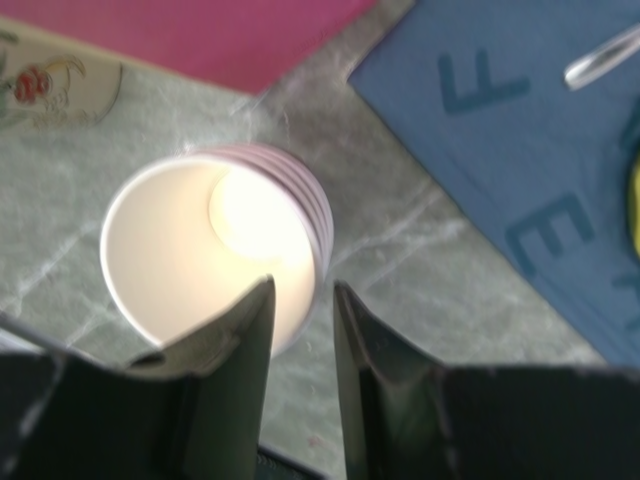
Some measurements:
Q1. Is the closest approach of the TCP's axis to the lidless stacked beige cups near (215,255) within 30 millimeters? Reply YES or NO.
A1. NO.

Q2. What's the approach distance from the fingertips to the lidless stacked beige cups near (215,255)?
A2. Close to 52 millimeters.

